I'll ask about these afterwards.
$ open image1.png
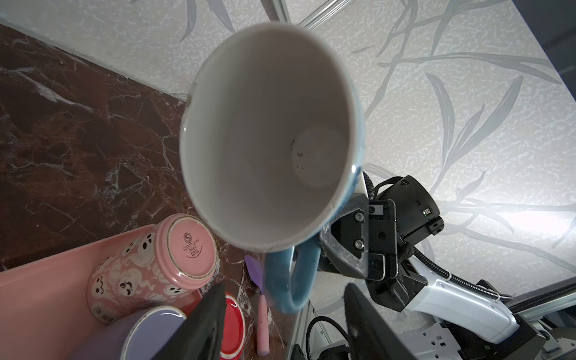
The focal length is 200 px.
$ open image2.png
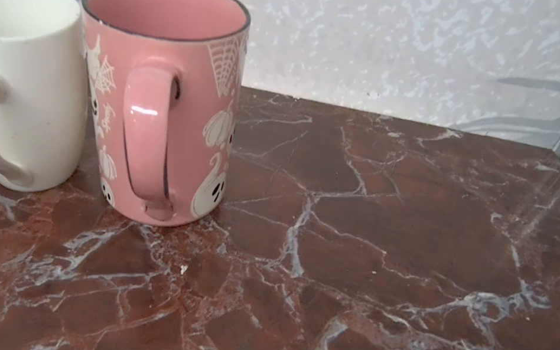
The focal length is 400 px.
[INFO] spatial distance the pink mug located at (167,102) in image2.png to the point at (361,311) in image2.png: 161 millimeters
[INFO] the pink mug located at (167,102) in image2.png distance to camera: 164 millimeters
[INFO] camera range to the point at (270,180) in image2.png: 316 millimeters
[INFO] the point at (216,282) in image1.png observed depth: 403 millimeters
